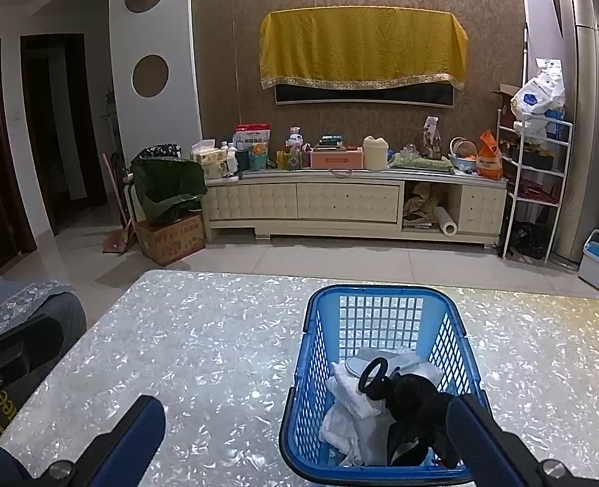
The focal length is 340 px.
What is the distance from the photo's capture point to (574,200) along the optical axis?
4.533 ft

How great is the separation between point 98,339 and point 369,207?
4.723ft

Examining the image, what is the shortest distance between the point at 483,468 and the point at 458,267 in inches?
64.10

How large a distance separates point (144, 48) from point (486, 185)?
88.73 inches

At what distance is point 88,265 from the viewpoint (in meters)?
1.879

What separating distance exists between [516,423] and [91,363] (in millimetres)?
663

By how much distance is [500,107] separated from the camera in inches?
63.10

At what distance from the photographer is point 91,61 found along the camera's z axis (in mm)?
2656

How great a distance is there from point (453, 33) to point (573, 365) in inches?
70.31

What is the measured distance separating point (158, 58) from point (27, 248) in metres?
1.978

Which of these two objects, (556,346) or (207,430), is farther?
(556,346)

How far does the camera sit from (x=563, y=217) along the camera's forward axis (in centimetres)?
147.0

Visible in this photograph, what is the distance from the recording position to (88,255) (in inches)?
79.65

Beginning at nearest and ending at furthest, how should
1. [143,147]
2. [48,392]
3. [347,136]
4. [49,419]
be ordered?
1. [49,419]
2. [48,392]
3. [347,136]
4. [143,147]

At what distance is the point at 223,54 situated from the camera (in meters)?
1.830

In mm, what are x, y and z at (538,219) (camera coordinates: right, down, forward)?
(1493, -214, 1739)

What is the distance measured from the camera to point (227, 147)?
1.945 meters

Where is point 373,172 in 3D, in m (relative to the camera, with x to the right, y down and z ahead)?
(0.363, -0.362, 1.627)

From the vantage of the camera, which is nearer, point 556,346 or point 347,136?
point 556,346

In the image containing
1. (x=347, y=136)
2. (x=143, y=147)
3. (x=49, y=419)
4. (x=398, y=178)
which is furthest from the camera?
(x=143, y=147)

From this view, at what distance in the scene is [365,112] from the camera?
1.810 m

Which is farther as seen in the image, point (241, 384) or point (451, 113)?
point (451, 113)

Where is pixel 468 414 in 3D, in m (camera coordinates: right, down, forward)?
(0.052, 0.051, 0.084)
